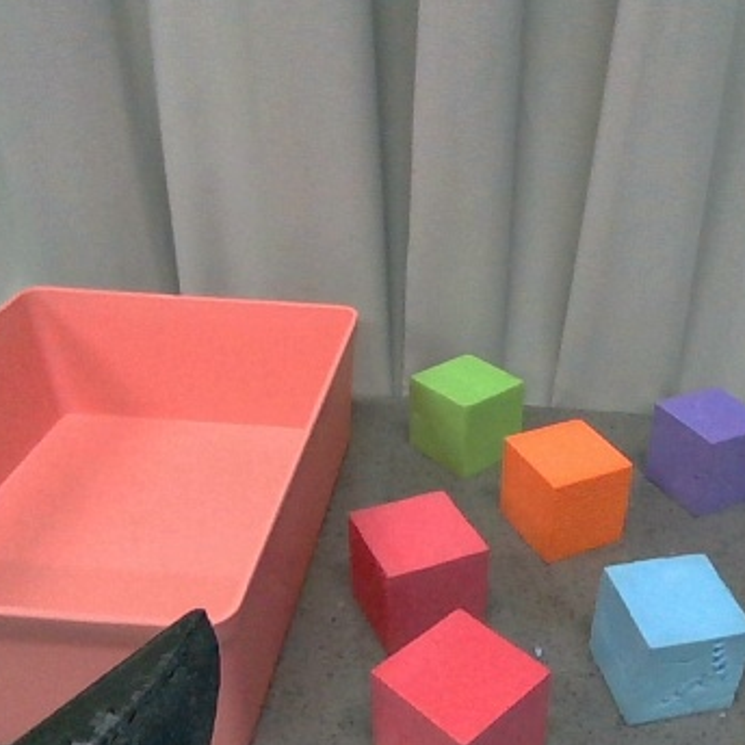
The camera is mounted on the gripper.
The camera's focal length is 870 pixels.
1. Going by the picture, should the plain blue block seen at column 672, row 631 be shifted right or left to make it less off-centre?
left
2. If the plain blue block seen at column 672, row 631 were knocked directly away from the red block seen at column 460, row 700, would it slide toward the right or left edge of the picture?
right
3. Which half of the photo, left or right, would you crop off to keep the orange block seen at column 566, row 484?
left
